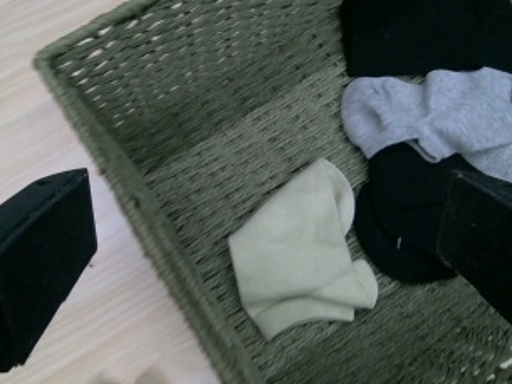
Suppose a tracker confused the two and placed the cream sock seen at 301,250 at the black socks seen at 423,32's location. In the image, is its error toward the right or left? right
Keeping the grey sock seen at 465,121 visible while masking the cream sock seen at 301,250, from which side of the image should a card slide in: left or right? left
